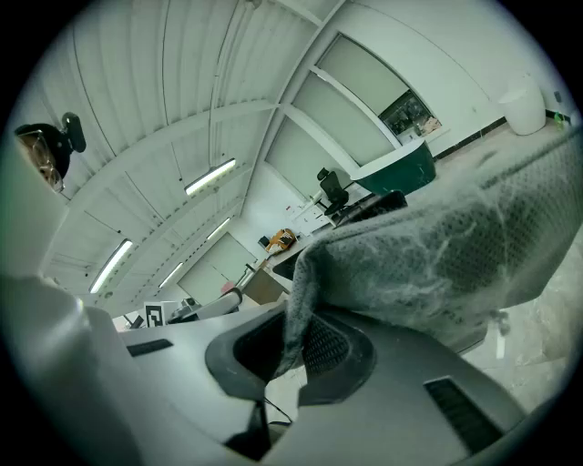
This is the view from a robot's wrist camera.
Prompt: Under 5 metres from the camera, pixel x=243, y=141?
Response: yes

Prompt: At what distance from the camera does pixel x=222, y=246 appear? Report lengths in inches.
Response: approximately 205.3 inches

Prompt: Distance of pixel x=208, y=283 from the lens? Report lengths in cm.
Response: approximately 460.0 centimetres

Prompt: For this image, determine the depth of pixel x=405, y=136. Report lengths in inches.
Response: approximately 65.8 inches

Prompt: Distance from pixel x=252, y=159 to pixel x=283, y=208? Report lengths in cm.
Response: approximately 180.2 centimetres

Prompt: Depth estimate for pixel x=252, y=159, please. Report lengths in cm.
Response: approximately 354.3 centimetres

